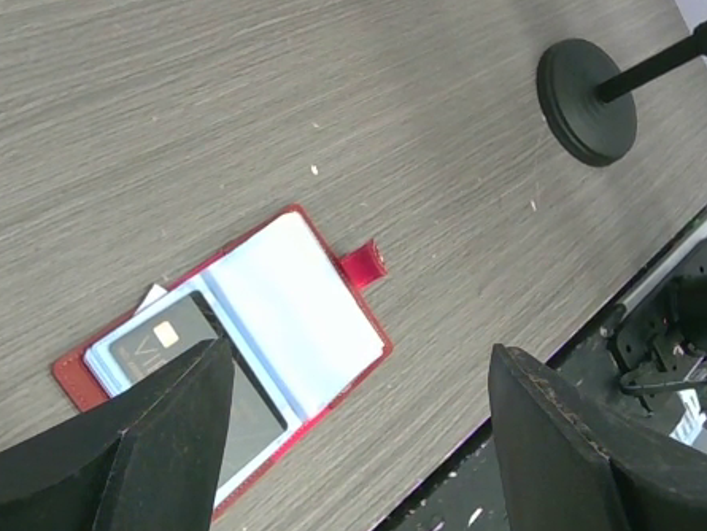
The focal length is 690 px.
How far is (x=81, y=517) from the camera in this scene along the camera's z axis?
0.072 meters

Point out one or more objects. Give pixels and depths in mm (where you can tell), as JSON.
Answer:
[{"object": "dark card", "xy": [175, 337]}, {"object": "black round-based stand", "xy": [587, 99], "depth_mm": 550}]

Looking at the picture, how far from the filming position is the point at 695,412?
558 mm

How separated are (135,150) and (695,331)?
44.1cm

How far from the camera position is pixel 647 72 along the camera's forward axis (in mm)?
516

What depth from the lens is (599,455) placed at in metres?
0.082

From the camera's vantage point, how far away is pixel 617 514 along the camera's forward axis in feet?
0.235

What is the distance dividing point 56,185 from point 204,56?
4.50 inches

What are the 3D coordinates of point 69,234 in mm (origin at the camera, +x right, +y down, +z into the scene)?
(-134, -15, 325)

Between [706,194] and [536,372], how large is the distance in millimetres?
626

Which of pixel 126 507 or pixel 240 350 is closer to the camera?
pixel 126 507

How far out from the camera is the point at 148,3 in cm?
37.6

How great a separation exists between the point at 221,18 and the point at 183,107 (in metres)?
0.065

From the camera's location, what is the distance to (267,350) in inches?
14.11

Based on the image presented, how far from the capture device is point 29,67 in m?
0.333

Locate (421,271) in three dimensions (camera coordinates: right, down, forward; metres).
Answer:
(0.044, 0.004, 0.438)

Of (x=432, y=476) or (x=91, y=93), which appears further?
(x=432, y=476)

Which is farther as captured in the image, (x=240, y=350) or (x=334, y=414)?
(x=334, y=414)
